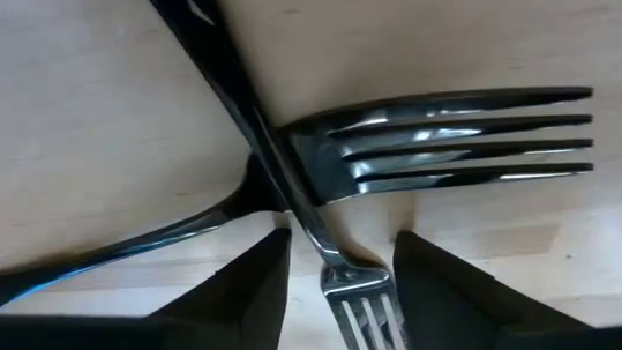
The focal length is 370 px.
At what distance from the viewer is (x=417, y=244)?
90 millimetres

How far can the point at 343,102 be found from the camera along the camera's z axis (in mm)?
82

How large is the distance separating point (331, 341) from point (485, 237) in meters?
0.083

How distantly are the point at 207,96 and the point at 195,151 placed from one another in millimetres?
16

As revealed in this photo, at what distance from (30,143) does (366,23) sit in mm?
85

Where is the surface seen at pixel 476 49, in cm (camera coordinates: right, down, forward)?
(3.2, -2.5, 7.3)

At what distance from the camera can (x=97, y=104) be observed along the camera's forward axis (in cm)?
8.4

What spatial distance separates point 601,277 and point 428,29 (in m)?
0.111

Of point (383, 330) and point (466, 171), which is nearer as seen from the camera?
point (466, 171)

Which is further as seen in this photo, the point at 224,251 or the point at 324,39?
the point at 224,251

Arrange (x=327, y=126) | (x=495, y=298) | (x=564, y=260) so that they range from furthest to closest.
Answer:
(x=564, y=260)
(x=327, y=126)
(x=495, y=298)

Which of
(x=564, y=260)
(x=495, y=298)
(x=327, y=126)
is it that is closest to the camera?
(x=495, y=298)

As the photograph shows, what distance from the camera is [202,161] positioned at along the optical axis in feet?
0.308

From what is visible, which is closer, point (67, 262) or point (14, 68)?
point (14, 68)

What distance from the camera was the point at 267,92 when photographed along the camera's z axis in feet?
0.265

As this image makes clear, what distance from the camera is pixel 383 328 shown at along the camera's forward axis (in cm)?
13.6

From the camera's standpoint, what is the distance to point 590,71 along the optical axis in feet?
0.247

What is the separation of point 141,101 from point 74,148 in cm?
2.5

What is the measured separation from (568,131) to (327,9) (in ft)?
0.202

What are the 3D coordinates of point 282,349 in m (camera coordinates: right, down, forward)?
(-0.006, 0.035, 0.074)

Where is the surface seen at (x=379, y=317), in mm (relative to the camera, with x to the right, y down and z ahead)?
(24, 51, 132)

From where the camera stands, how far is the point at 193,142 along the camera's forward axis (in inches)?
3.55

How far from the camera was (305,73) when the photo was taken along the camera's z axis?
0.255 ft
